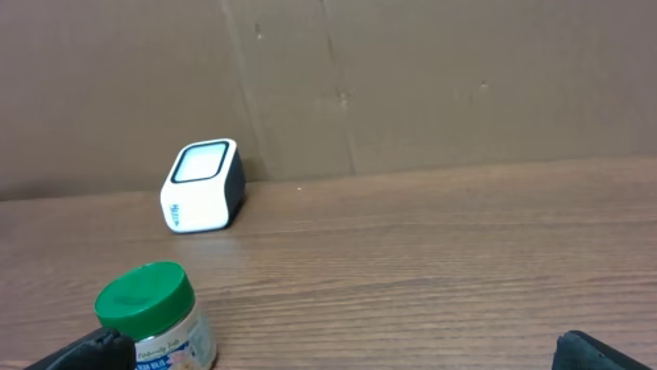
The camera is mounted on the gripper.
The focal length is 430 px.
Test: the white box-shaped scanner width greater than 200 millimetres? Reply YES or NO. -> NO
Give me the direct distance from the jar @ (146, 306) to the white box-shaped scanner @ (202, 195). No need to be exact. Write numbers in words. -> two hundred sixty-nine millimetres
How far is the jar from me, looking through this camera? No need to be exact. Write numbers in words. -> two hundred ninety-five millimetres
